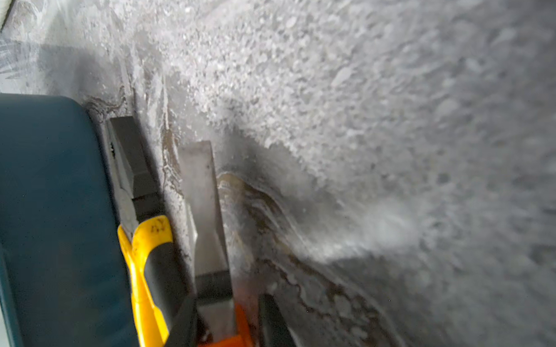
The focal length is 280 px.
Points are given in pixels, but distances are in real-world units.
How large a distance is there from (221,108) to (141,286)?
0.316 ft

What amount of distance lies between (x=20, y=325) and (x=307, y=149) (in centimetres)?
17.0

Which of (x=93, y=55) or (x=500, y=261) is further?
(x=93, y=55)

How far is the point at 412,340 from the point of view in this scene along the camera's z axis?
0.248 ft

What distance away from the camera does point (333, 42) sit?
0.070 metres

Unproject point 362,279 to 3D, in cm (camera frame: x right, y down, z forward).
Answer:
(2.1, 2.6, 8.0)

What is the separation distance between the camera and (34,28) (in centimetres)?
22.0

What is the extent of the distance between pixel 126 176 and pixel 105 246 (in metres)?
0.080

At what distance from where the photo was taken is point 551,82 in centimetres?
5.2

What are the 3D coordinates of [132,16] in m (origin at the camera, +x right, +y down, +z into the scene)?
(-0.069, -0.070, 0.119)

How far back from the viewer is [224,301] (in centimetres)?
8.9

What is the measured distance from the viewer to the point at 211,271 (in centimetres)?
8.9

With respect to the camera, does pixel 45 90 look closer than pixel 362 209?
No

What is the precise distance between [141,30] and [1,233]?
0.120 meters

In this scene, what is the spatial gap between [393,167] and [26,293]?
0.599 ft

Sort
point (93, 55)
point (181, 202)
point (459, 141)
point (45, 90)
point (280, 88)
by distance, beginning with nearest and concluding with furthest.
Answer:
1. point (459, 141)
2. point (280, 88)
3. point (181, 202)
4. point (93, 55)
5. point (45, 90)

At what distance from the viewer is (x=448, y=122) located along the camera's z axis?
0.061m

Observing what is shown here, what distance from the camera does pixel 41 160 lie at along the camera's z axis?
0.142 m

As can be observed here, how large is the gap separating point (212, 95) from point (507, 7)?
7.8 centimetres

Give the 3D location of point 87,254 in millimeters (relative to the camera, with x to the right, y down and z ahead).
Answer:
(-120, 48, 162)

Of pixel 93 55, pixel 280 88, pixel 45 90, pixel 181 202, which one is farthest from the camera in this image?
pixel 45 90

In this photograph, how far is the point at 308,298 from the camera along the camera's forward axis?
9.2cm
